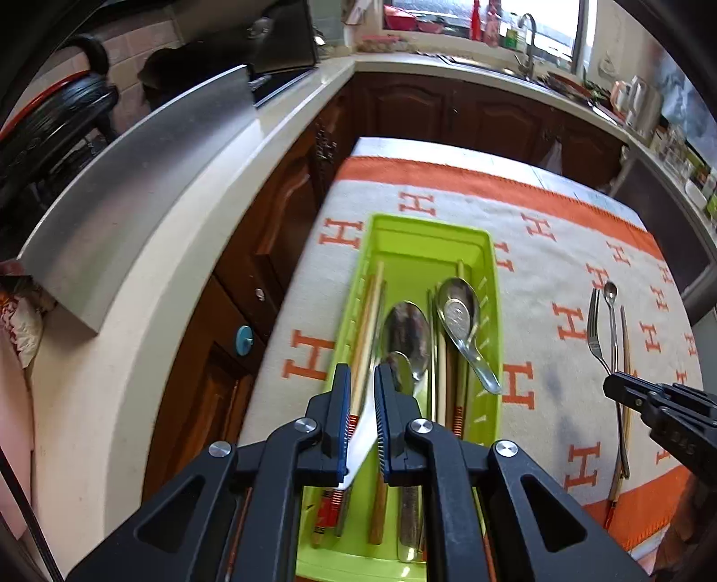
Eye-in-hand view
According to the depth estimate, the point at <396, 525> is 0.152 metres from the camera.
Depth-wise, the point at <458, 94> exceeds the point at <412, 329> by 0.445 metres.
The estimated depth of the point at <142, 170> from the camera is 0.154 metres.
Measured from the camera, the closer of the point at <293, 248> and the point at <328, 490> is the point at <328, 490>.
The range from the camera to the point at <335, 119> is 0.596 metres.
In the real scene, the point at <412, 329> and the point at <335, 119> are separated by 0.640 metres, point to point.
